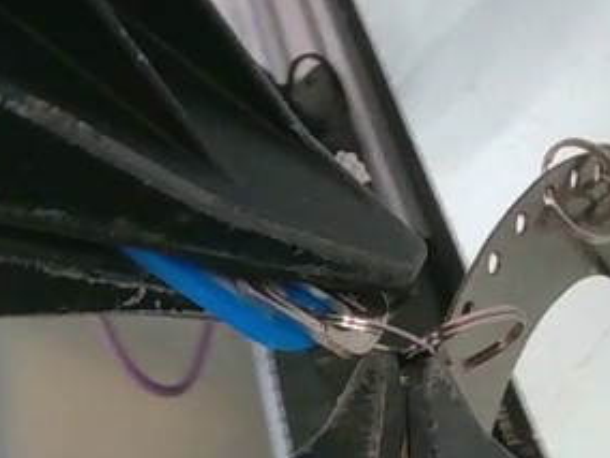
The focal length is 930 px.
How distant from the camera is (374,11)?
0.61 m

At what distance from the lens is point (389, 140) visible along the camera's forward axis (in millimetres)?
554

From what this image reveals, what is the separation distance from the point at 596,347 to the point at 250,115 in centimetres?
29.6

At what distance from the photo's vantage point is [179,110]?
13.0 centimetres

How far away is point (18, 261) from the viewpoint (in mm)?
116

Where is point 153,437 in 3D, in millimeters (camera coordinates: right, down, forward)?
(-99, 140, 629)

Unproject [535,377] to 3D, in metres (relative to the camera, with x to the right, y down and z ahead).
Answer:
(0.108, 0.069, 0.420)

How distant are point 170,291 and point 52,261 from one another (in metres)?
0.02

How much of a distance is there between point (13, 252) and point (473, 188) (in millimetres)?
397

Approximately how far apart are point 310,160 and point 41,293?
0.05 metres

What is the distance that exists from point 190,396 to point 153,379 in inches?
1.84

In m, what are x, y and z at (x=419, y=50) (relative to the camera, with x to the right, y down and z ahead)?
(0.071, -0.108, 0.564)

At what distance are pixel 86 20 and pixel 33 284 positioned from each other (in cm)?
3.6

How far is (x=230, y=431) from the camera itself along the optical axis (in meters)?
0.57

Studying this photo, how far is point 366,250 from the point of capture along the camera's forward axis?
5.41 inches

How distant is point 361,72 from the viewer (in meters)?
0.60

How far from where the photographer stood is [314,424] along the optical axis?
511 millimetres

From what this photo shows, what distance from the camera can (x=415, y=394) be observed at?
11.8 centimetres
